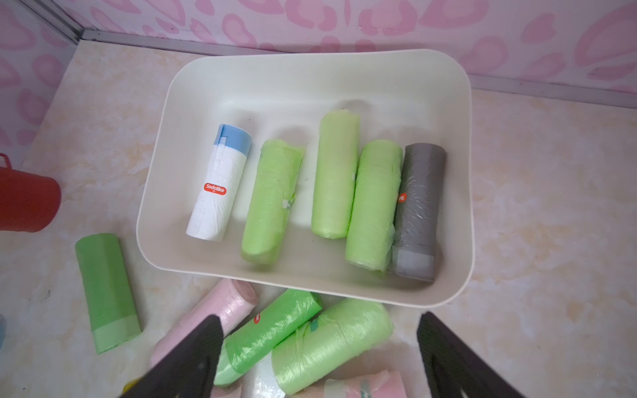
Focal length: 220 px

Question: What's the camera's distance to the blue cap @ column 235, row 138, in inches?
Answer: 11.8 inches

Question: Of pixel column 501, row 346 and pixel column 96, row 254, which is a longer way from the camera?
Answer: pixel column 96, row 254

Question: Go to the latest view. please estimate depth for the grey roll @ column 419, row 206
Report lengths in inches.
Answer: 9.9 inches

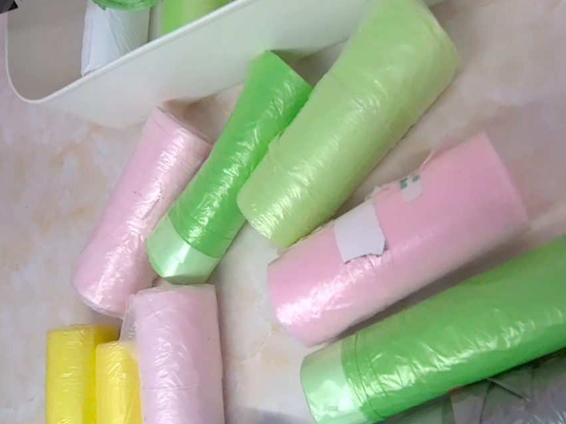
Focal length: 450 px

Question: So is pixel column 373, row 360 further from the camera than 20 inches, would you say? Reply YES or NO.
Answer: NO

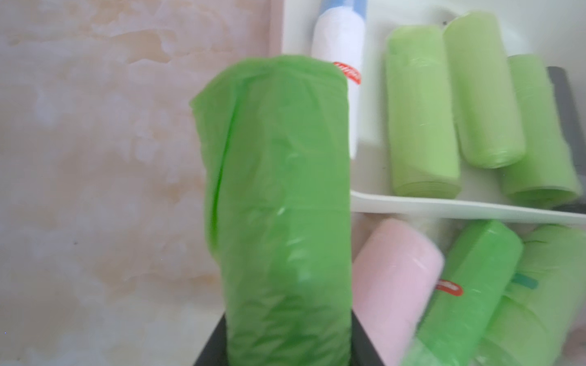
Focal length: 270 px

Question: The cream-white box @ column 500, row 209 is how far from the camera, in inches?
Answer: 7.4 inches

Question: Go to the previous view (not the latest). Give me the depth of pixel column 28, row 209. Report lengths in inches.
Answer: 17.8 inches

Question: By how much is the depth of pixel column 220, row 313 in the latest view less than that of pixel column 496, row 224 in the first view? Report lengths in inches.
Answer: 3.7 inches

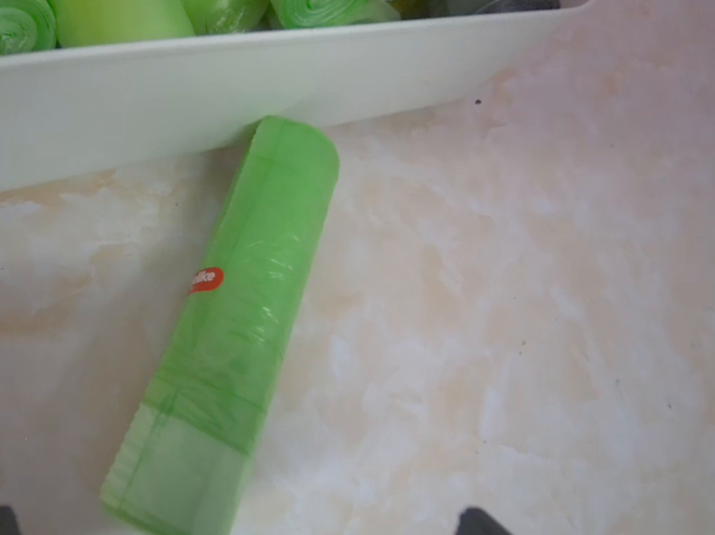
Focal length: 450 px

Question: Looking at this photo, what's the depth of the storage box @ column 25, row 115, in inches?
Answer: 4.2 inches

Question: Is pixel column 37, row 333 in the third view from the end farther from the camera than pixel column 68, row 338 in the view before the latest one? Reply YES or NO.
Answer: YES

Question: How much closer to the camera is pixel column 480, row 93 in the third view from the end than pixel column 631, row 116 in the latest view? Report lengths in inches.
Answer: 5.7 inches

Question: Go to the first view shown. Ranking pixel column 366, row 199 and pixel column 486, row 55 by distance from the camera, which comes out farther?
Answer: pixel column 486, row 55

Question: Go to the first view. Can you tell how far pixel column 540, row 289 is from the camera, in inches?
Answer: 10.1 inches

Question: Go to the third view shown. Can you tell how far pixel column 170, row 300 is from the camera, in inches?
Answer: 6.8 inches

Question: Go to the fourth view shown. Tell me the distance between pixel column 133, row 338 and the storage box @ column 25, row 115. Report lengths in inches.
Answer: 3.3 inches

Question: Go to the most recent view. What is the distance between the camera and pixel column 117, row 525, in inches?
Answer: 5.4 inches

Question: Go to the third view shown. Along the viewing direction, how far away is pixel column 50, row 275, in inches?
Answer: 6.2 inches

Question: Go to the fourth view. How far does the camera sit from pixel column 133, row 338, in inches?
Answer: 6.2 inches

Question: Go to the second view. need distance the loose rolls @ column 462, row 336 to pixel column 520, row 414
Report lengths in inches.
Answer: 1.5 inches

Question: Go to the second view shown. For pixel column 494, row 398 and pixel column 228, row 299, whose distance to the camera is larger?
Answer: pixel column 228, row 299

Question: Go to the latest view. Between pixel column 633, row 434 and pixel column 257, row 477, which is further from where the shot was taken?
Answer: pixel column 633, row 434

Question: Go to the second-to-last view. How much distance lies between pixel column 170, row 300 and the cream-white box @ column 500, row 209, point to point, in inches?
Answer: 8.8 inches

